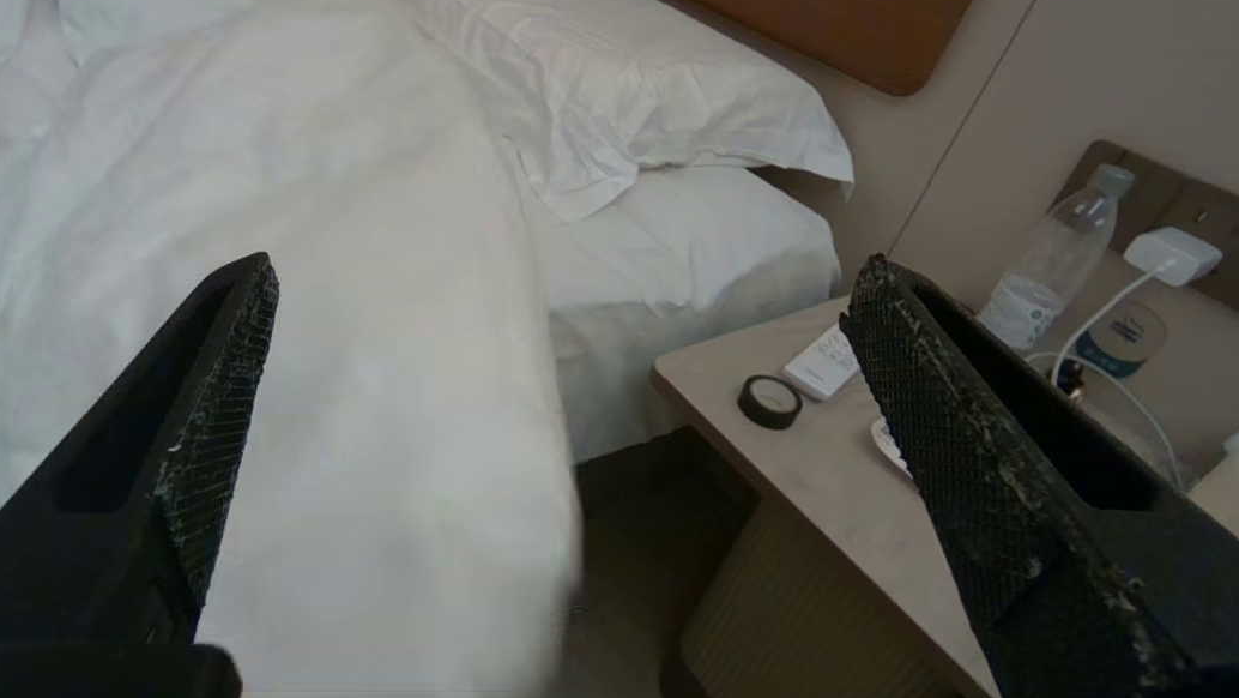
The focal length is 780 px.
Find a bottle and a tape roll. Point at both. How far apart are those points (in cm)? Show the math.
Bottle: at (1058, 253), depth: about 85.3 cm
Tape roll: at (769, 402), depth: about 76.1 cm
Gap in the image plane: about 38.5 cm
Depth gap = 85.3 - 76.1 = 9.2 cm
Straight-line distance = sqrt(gap in the image plane^2 + depth gap^2) = sqrt(38.5^2 + 9.2^2) = 39.6 cm
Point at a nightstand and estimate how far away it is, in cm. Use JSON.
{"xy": [860, 477], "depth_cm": 71.4}
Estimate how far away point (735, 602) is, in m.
0.859
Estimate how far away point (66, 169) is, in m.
0.493
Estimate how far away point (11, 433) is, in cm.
40.6
